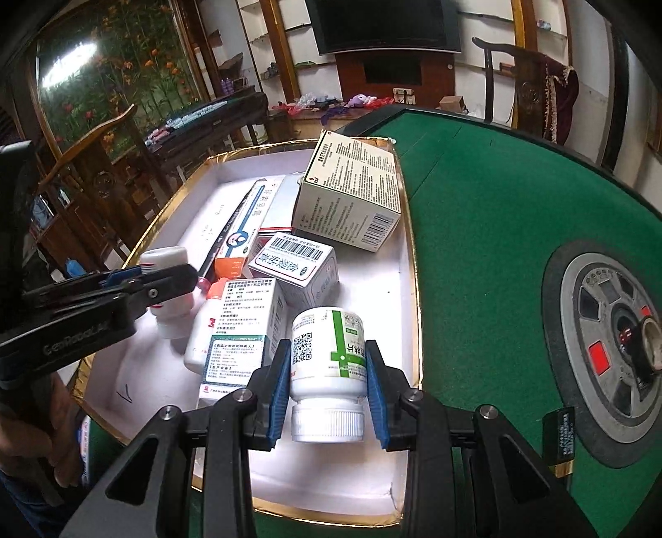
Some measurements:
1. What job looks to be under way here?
Medicine bottles and boxes seem to be getting picked up from, or placed into, a shallow white box.
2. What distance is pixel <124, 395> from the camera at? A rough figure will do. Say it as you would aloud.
six inches
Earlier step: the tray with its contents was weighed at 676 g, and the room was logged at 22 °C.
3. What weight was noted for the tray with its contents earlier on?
The tray with its contents was noted at 676 g.
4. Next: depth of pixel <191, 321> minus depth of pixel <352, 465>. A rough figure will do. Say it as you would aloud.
two inches
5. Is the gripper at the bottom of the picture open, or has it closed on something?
It is closed around a white bottle with a green and white label.
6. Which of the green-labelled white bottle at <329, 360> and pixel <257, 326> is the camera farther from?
pixel <257, 326>
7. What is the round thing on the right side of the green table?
It is a grey and black round panel with a red square on it and a dome-like part in the middle.
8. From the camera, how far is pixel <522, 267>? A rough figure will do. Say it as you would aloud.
seven inches
